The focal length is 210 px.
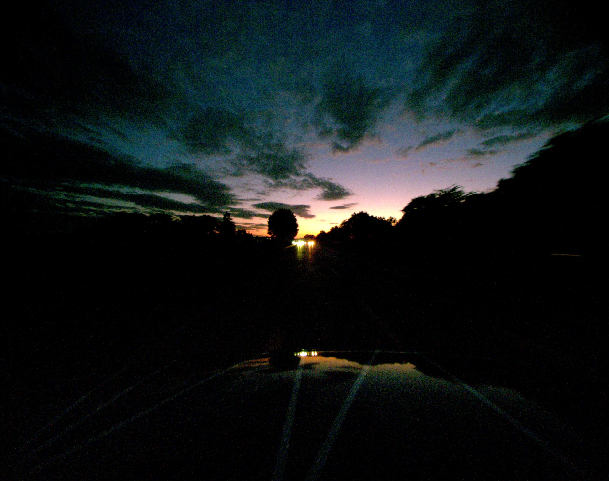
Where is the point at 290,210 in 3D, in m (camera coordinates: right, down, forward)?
(-5.12, -10.88, 70.79)

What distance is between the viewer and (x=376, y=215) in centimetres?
6385

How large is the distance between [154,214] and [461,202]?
76124mm

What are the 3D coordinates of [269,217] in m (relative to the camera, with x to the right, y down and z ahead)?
(-11.43, -8.12, 67.70)

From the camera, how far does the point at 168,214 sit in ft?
223

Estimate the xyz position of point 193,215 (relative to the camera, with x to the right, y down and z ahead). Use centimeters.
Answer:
(-3577, -877, 6802)

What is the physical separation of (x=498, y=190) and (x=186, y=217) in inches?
3095

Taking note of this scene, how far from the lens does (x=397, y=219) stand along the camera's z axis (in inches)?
3145

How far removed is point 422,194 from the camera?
1424 inches

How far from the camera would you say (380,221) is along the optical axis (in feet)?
192

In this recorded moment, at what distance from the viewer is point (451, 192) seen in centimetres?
2933

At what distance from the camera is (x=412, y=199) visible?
41.0 m

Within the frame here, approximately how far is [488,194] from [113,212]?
91759mm

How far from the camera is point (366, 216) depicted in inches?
2885

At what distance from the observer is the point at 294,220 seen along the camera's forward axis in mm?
71063
